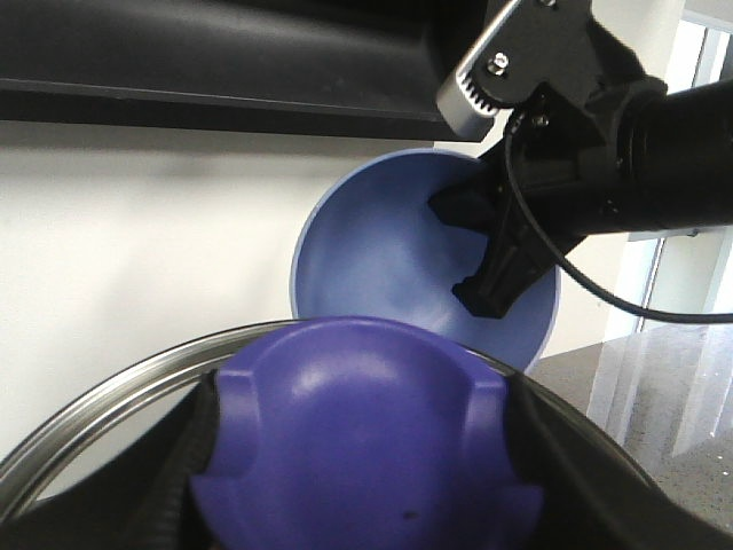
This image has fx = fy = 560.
Operator: What's the depth of the spot at pixel (300,449) in this frame? Use centimeters.
Robot: The range from the camera to the spot at pixel (300,449) is 9.7 cm.
Operator: Judging from the image, how far is the spot at pixel (280,219) from the spot at pixel (60,446)? Use centimeters.
Robot: The actual distance between the spot at pixel (280,219) and the spot at pixel (60,446) is close to 35.9 cm.
Operator: Which is closer: the spot at pixel (280,219), the spot at pixel (91,395)?
Robot: In the depth comparison of the spot at pixel (280,219) and the spot at pixel (91,395), the closer one is the spot at pixel (91,395).
Operator: Distance of the spot at pixel (60,446) from the lens? Use centimeters.
Robot: The spot at pixel (60,446) is at a depth of 15.6 cm.
Operator: I need to know which of the spot at pixel (54,503) and the spot at pixel (253,439) is farther from the camera.
Robot: From the camera's viewpoint, the farther of the spot at pixel (54,503) and the spot at pixel (253,439) is the spot at pixel (253,439).
Operator: Tell me the distance from the viewpoint to the spot at pixel (133,34). Use centimeters.
Robot: The z-distance from the camera to the spot at pixel (133,34) is 36.4 cm.
Operator: Not the pixel distance, the real one: how far is the spot at pixel (133,34) from the spot at pixel (253,439)? Use centimeters.
Robot: The segment joining the spot at pixel (133,34) and the spot at pixel (253,439) has a length of 34.5 cm.
Operator: Distance from the spot at pixel (300,449) to the spot at pixel (91,395)? Use centimeters.
Robot: The spot at pixel (91,395) and the spot at pixel (300,449) are 9.6 cm apart.
